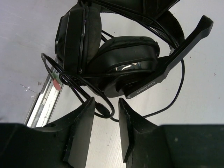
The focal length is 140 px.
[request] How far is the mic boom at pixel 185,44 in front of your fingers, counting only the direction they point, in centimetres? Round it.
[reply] 4 centimeters.
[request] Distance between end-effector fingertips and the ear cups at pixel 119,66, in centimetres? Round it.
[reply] 4 centimeters.
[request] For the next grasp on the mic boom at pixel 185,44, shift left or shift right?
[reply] Right.
